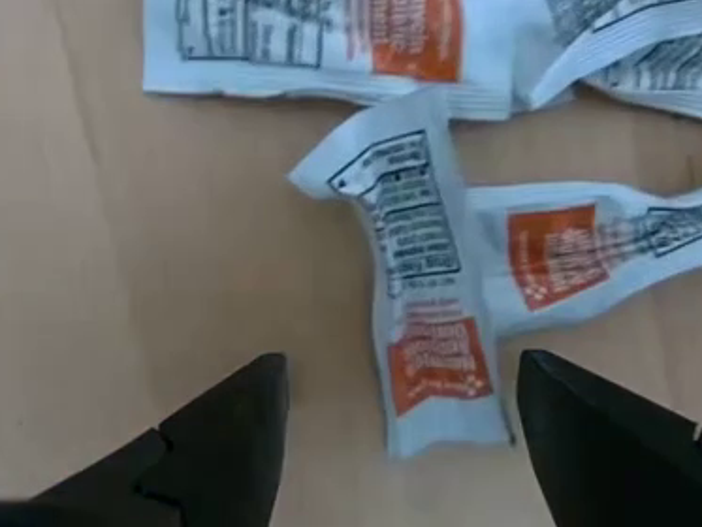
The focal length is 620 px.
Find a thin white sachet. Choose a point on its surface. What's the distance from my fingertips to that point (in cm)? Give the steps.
Where the fingertips would meet: at (400, 375), depth ≈ 10.9 cm
Thin white sachet: at (390, 25), depth ≈ 9.9 cm
Forward = object depth − fingertip depth = 9.9 − 10.9 = -1.0 cm
Right of the fingertips ≈ -0.2 cm
Down from the fingertips ≈ -5.8 cm
Distance = √(forward² + right² + down²) = √((-1.0)² + (-0.2)² + (-5.8)²) = 5.9 cm
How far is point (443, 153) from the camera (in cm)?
10.1
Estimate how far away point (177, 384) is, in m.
0.107
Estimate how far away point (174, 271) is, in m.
0.105
